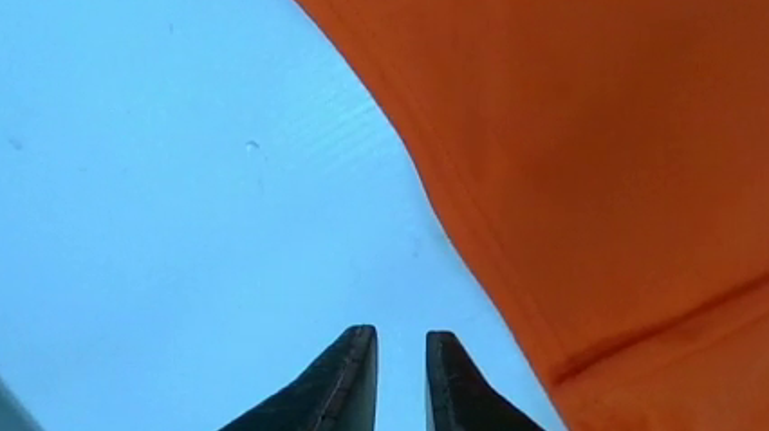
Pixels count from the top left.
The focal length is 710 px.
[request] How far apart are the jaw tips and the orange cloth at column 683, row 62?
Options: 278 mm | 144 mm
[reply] 144 mm
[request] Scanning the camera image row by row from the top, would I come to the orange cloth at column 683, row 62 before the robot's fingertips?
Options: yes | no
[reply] yes
